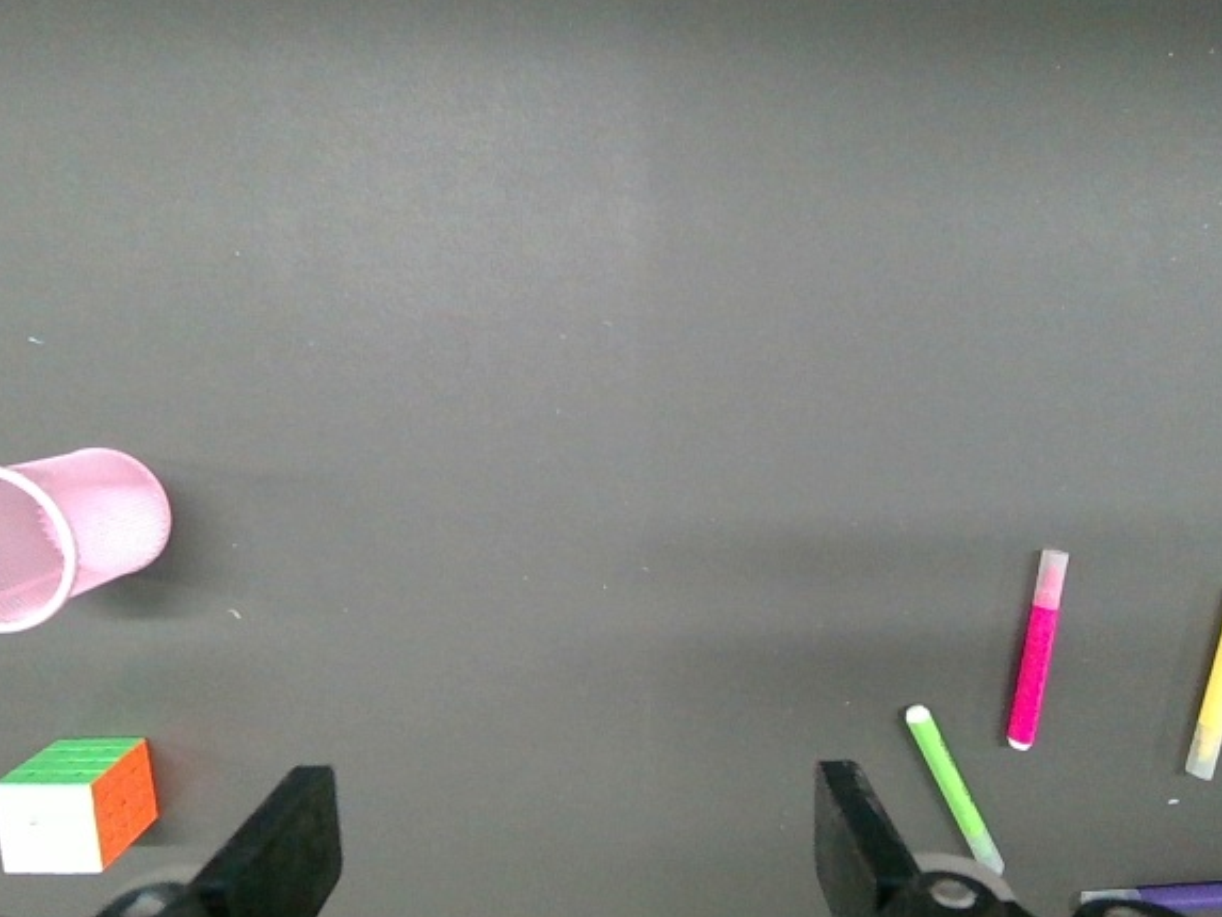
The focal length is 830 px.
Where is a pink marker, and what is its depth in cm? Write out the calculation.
Location: (1043, 615)
Edge pixels: (1018, 749), (1057, 550)
Size in the image = √((1057 - 1018)² + (749 - 550)²) = 203 px
Physical size ≈ 13.4 cm
Depth = focal length · physical size / size in the image = 830 · 13.4 / 203 = 54.8 cm
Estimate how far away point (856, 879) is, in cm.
12.2
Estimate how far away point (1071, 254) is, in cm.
47.7
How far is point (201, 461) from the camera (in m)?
0.510
